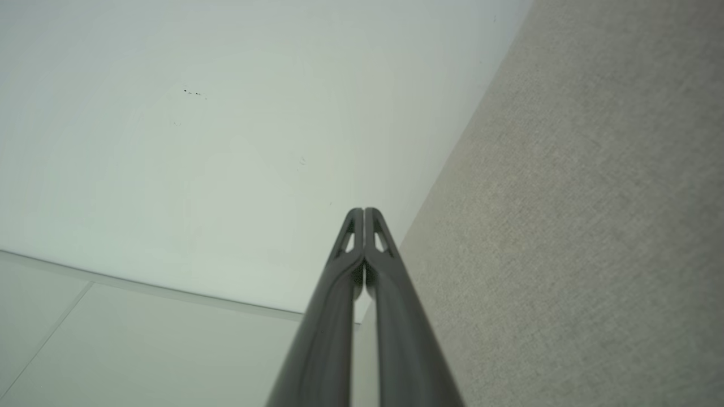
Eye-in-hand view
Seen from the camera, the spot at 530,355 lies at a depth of 7.4 in.
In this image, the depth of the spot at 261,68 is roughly 21.3 in.
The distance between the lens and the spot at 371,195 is 27.4 in.
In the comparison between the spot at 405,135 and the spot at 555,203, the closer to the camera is the spot at 555,203.
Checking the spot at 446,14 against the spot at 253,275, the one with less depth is the spot at 446,14.
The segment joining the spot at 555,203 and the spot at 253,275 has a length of 35.2 in.
